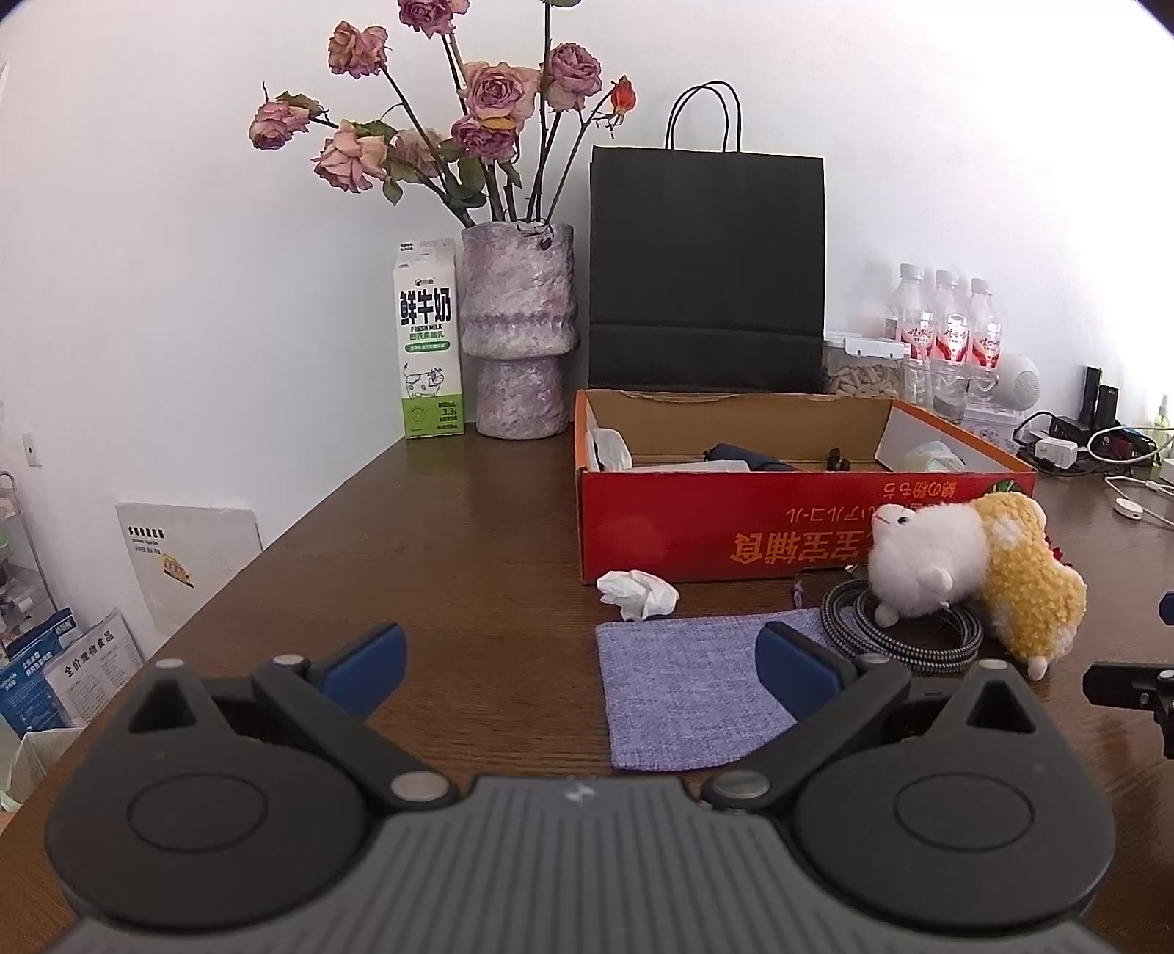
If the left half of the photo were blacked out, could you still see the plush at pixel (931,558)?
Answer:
yes
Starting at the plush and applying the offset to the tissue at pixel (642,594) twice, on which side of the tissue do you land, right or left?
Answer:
left
